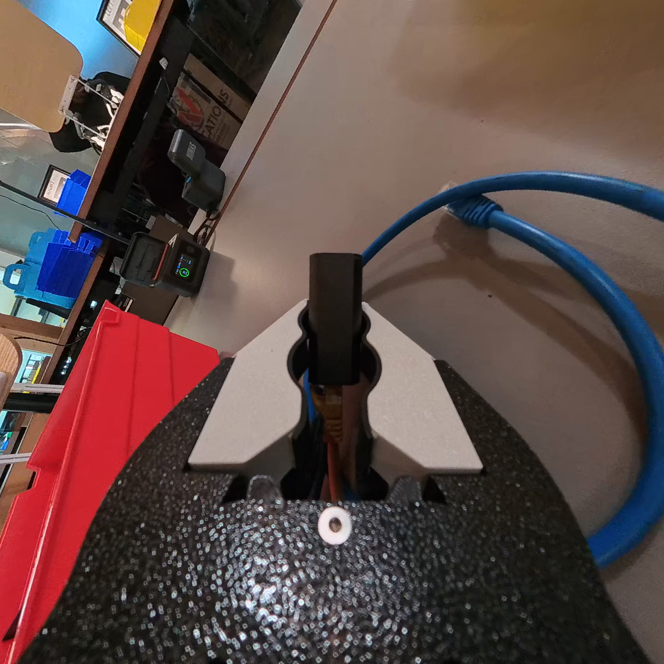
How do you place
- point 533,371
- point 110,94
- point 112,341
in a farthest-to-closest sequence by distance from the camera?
point 110,94
point 112,341
point 533,371

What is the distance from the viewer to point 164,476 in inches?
2.39

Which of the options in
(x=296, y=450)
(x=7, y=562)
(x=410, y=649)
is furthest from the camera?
(x=7, y=562)

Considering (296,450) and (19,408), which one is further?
(19,408)

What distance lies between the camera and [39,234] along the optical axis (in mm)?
1846

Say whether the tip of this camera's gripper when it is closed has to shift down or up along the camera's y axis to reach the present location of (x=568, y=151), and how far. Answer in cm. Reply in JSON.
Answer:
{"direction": "up", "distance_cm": 6.0}

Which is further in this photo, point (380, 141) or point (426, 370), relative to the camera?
point (380, 141)

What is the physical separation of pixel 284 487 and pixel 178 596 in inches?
4.29

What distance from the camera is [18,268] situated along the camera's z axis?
1.567 m

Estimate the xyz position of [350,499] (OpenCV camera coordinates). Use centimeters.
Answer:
(0.9, 8.3, 13.8)

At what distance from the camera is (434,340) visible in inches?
5.22

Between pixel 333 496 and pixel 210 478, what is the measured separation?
0.087 metres

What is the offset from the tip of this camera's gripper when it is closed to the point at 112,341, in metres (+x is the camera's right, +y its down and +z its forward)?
(-0.160, 0.022, 0.050)

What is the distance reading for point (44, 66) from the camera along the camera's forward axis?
1.044 m

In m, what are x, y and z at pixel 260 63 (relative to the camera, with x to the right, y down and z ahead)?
(-0.787, -2.959, 3.070)

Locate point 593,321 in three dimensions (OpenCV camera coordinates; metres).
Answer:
(0.089, -0.004, 0.095)

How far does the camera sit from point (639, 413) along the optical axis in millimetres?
82

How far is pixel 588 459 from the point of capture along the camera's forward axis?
0.086 meters

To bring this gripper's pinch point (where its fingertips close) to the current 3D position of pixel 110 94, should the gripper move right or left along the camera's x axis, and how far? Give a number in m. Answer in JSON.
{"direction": "left", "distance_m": 1.154}

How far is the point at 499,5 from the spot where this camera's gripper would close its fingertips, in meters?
0.208

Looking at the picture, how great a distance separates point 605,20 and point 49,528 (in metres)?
0.310

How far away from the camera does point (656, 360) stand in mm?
75

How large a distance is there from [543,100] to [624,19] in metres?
0.035

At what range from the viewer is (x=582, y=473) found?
0.281 feet

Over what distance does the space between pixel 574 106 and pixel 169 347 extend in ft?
0.976

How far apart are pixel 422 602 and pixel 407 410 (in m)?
0.040

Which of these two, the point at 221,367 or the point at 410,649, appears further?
the point at 221,367
